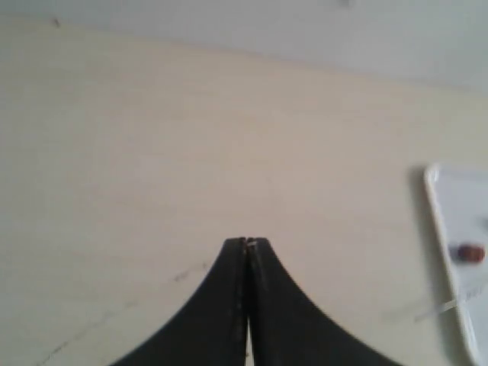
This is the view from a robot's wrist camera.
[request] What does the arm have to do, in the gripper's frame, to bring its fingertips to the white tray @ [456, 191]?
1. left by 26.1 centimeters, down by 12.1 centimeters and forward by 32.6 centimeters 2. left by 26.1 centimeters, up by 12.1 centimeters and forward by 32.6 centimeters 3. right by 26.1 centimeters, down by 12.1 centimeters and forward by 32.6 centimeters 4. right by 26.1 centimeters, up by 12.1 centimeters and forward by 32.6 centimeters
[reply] 3. right by 26.1 centimeters, down by 12.1 centimeters and forward by 32.6 centimeters
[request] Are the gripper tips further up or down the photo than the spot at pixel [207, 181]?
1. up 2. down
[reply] 2. down
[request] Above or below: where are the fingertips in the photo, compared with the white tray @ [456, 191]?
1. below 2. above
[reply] 1. below
